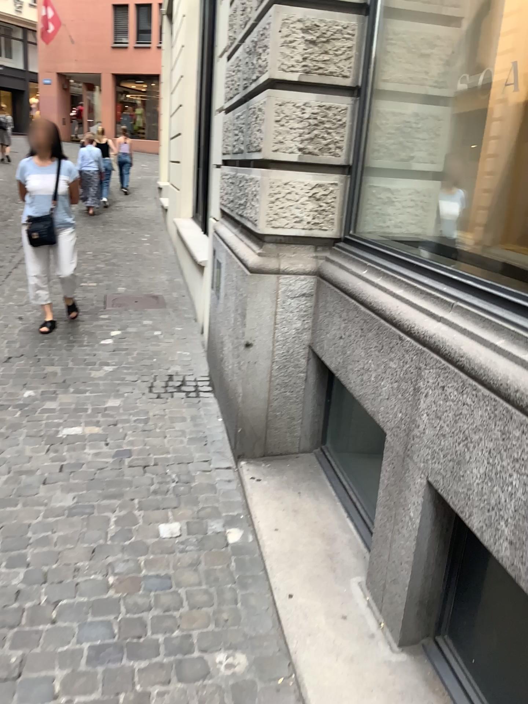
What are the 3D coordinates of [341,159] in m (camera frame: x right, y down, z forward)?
(0.34, -0.81, 2.58)

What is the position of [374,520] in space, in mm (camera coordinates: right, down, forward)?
(353, 558, 1865)

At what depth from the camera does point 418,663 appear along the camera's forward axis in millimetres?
1731

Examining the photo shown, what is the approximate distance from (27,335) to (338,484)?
10.6 ft

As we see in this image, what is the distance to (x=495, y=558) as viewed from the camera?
1.33 m

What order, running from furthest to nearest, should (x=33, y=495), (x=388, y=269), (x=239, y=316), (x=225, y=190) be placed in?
(x=225, y=190) > (x=239, y=316) > (x=33, y=495) > (x=388, y=269)

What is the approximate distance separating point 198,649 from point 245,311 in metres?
1.53

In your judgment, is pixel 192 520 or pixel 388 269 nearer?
pixel 388 269

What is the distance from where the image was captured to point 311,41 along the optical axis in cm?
242

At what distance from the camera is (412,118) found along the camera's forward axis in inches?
105

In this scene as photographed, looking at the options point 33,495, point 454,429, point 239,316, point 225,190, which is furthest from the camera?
point 225,190

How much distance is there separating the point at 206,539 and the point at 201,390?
1728mm

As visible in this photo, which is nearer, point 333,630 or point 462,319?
point 462,319

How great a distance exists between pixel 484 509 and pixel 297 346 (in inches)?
61.0

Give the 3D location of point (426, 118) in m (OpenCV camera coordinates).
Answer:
(0.75, -1.03, 2.68)

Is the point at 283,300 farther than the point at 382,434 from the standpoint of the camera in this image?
Yes

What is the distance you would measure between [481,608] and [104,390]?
9.19 ft

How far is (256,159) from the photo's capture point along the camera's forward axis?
2.60 meters

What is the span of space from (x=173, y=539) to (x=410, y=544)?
3.23 ft

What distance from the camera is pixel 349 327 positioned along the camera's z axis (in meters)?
2.25

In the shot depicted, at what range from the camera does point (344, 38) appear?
2420 mm

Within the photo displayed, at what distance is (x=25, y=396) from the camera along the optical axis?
11.9 ft

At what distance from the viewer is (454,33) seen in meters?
2.60
